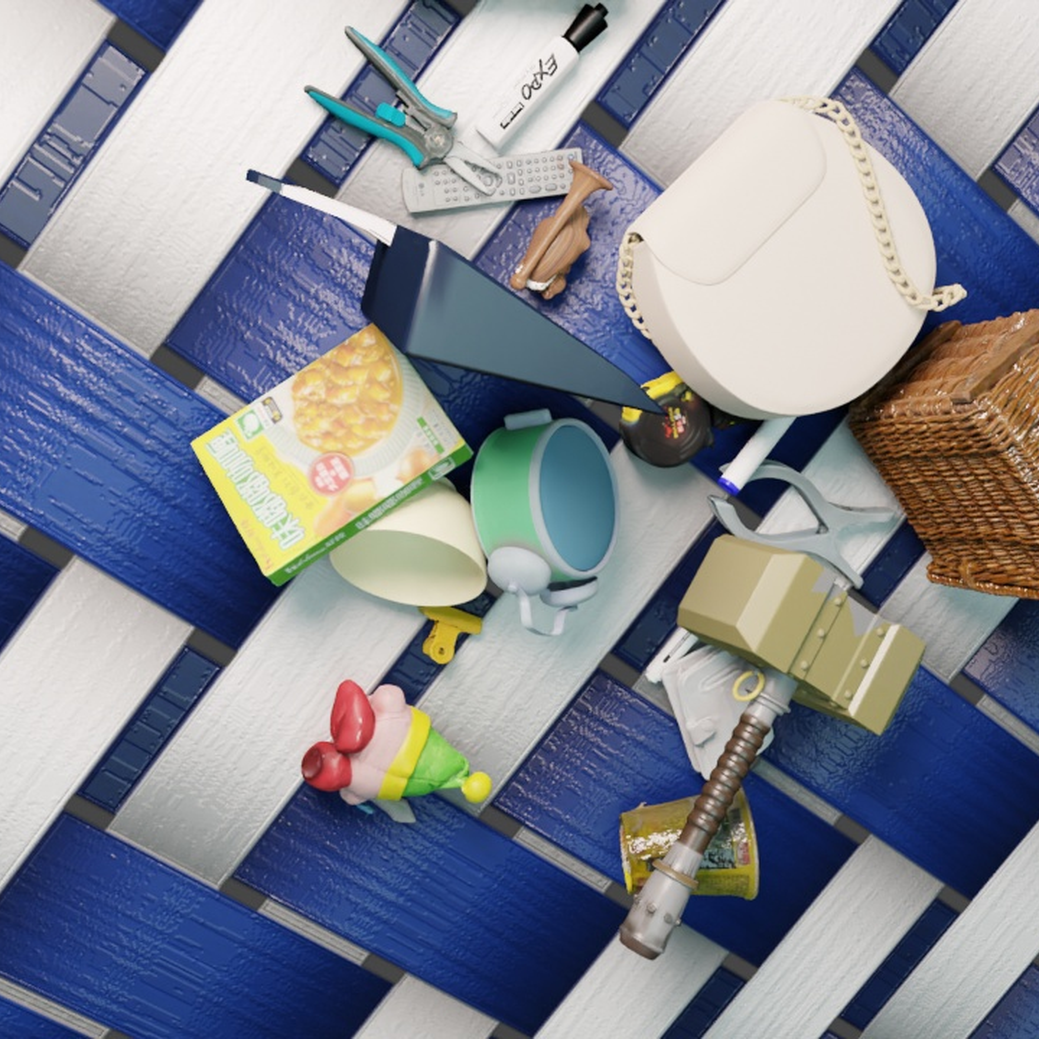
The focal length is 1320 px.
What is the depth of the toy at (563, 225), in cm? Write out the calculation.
Opposite edges: (596, 172), (533, 292)
Actual size parallel to the image plane ~ 10.0 cm
Apparent size = sqrt((596 - 533)**2 + (292 - 172)**2) = 136 px
Depth = focal length * actual size / apparent size = 1320 * 10.0 / 136 = 97.1 cm
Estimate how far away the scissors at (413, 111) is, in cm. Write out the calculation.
Opposite edges: (347, 27), (495, 192)
Actual size parallel to the image plane ~ 15.8 cm
Apparent size = sqrt((495 - 347)**2 + (192 - 27)**2) = 222 px
Depth = focal length * actual size / apparent size = 1320 * 15.8 / 222 = 93.9 cm
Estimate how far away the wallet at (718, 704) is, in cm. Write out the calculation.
Opposite edges: (756, 668), (695, 772)
Actual size parallel to the image plane ~ 10.2 cm
Apparent size = sqrt((756 - 695)**2 + (772 - 668)**2) = 121 px
Depth = focal length * actual size / apparent size = 1320 * 10.2 / 121 = 111.3 cm
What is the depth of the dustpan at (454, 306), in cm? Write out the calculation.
Opposite edges: (249, 170), (658, 412)
Actual size parallel to the image plane ~ 31.3 cm
Apparent size = sqrt((658 - 249)**2 + (412 - 170)**2) = 475 px
Depth = focal length * actual size / apparent size = 1320 * 31.3 / 475 = 87.0 cm
